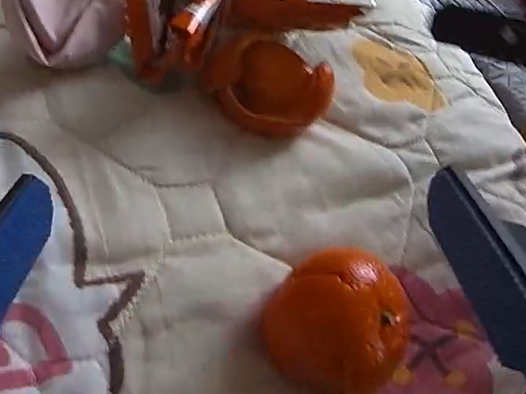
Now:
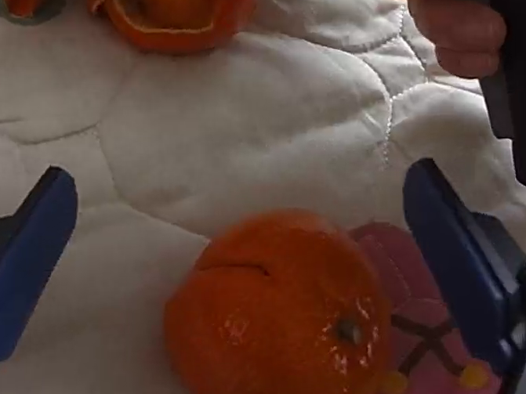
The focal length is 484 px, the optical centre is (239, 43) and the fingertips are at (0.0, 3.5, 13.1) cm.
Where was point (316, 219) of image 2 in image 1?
[367, 254]
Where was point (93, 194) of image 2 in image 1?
[209, 227]
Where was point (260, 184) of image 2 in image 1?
[323, 233]
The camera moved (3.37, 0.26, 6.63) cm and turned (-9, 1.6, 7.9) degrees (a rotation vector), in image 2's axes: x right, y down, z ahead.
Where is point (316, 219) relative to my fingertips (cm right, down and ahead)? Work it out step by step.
Match in image 1: (367, 254)
Lens distortion: too large to triangulate
Estimated depth: about 11.3 cm
Right of the camera: about 1.9 cm
Down from the camera: about 4.4 cm
From the fingertips = (right, down, depth) - fingertips = (1.9, 4.4, 11.3) - (0.0, 3.5, 13.1) = (1.9, 0.9, -1.8) cm
Would the fingertips close on that exact spot? yes
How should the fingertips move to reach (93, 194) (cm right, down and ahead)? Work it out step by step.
Match in image 1: (209, 227)
Lens distortion: too large to triangulate
Estimated depth: about 13.2 cm
Right of the camera: about -4.3 cm
Down from the camera: about 4.4 cm
From the fingertips = (right, down, depth) - fingertips = (-4.3, 4.4, 13.2) - (0.0, 3.5, 13.1) = (-4.3, 0.9, 0.1) cm
Would the fingertips close on that exact spot? maybe
